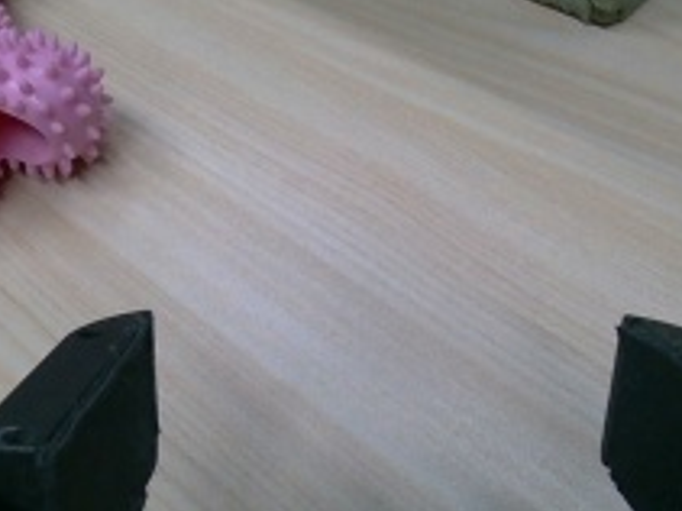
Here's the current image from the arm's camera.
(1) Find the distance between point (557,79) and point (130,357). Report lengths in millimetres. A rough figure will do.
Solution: 145 millimetres
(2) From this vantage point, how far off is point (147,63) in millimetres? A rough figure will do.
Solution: 200 millimetres
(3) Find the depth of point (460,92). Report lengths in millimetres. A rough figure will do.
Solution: 186 millimetres
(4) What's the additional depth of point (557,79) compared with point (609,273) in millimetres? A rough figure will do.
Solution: 37 millimetres
